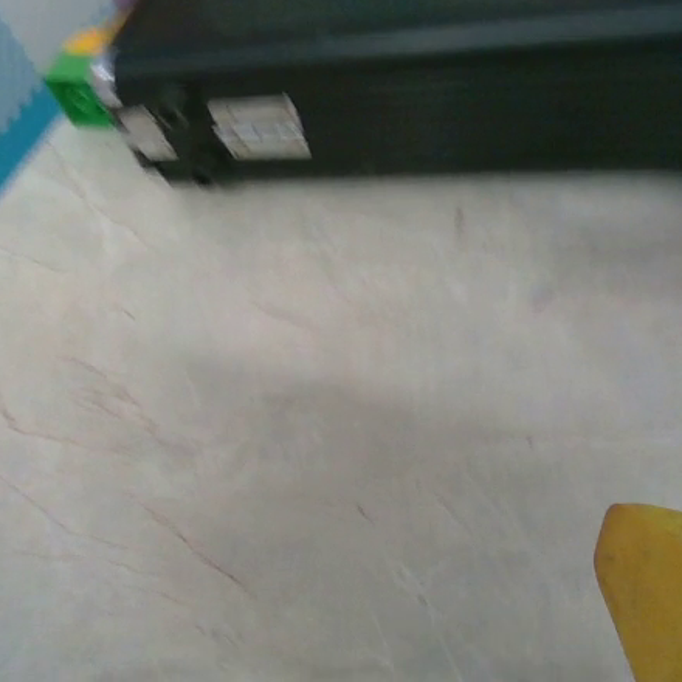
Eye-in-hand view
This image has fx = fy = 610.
**How far apart are the jaw tips and the black case located at (450,76)?
1. 14.6 centimeters 2. 7.6 centimeters**
1

